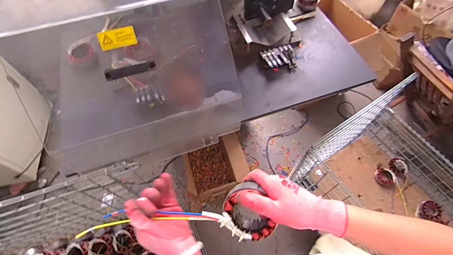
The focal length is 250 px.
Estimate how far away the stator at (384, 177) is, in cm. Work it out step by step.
Edge pixels: (374, 176), (396, 176)
Actual size: about 11.4 cm
Size in the image = 396 - 374 = 22 px
Depth = focal length * actual size / size in the image = 250 * 11.4 / 22 = 129.5 cm
